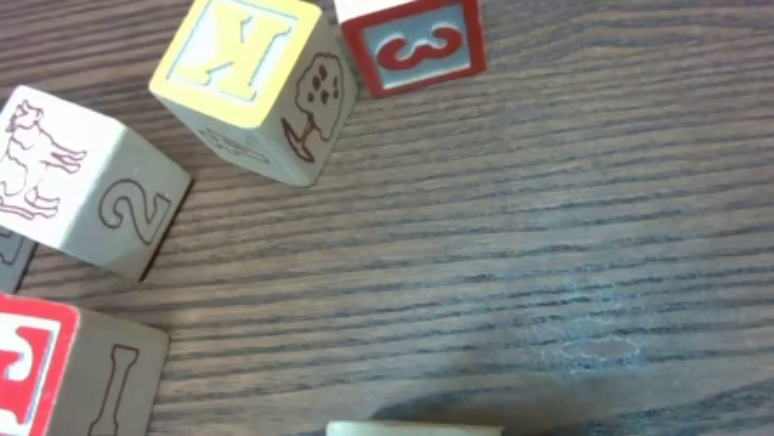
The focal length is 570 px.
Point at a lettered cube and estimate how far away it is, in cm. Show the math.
Position in the image: (68, 180)
Edge pixels: (47, 244), (103, 116)
Span in pixels = sqrt((103 - 47)^2 + (244 - 116)^2) = 140 px
Real span: about 2.9 cm
Distance from the camera = focal length * real span / span in pixels = 570 * 2.9 / 140 = 11.8 cm
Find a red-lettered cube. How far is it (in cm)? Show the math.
Position in the image: (410, 27)
Edge pixels: (347, 43), (480, 24)
Span in pixels = sqrt((480 - 347)^2 + (43 - 24)^2) = 134 px
Real span: about 3.0 cm
Distance from the camera = focal length * real span / span in pixels = 570 * 3.0 / 134 = 12.8 cm
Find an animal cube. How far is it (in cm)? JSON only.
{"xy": [255, 82], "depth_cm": 11.6}
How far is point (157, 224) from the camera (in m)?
0.139
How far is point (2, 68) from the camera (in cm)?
16.6
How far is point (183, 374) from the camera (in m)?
0.136
